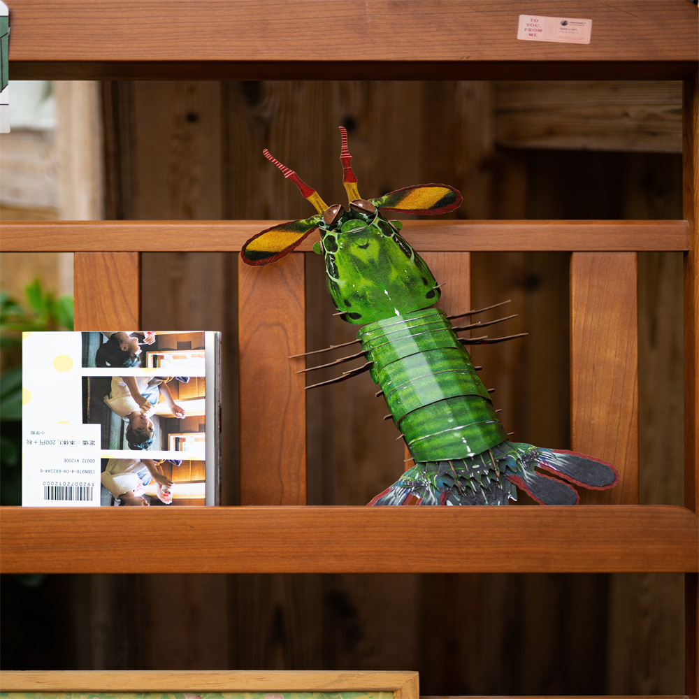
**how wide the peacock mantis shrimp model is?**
13.0 centimeters.

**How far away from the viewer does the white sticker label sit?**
52.0 centimeters.

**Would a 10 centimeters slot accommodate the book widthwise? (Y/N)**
N.

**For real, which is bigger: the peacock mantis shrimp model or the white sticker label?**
The peacock mantis shrimp model.

